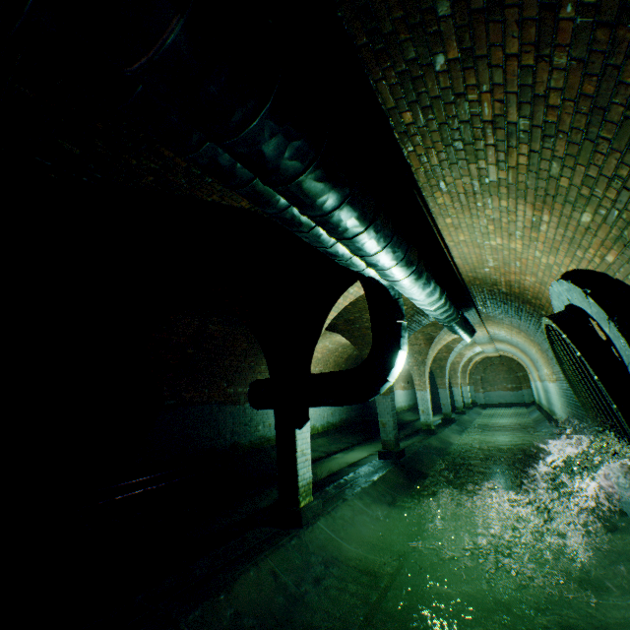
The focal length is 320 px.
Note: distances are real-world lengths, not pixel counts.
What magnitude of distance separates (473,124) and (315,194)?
1.60 meters

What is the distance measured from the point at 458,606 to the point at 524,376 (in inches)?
1184

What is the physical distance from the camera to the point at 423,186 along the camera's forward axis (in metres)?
3.87

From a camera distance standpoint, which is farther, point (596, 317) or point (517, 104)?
point (596, 317)

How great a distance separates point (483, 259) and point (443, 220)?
1.79 m

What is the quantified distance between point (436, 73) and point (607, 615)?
5.19 m

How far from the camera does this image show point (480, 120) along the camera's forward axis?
8.64 feet

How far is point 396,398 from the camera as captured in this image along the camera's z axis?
2562cm

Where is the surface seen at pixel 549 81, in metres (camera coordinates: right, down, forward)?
(1.50, -1.49, 2.01)

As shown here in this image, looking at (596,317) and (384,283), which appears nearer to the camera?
(596,317)

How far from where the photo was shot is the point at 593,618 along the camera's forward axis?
10.1ft

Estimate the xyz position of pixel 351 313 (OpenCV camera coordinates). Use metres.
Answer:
(1.08, -0.04, 9.23)

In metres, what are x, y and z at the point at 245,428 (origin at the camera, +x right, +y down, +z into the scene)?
(-2.44, 4.00, 11.07)

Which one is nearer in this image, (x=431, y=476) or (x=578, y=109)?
(x=578, y=109)

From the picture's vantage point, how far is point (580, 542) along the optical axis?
176 inches

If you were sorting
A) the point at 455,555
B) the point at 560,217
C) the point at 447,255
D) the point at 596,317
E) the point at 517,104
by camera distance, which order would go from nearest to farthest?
the point at 517,104 < the point at 560,217 < the point at 596,317 < the point at 455,555 < the point at 447,255

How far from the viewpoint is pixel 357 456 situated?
40.7ft

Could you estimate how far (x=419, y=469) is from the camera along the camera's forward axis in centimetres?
879

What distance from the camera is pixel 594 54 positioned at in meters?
1.71

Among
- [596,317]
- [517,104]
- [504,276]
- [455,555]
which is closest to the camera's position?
[517,104]

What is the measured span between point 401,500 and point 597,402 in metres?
4.08

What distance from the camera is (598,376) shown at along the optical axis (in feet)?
11.0

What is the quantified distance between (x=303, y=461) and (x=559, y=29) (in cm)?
565
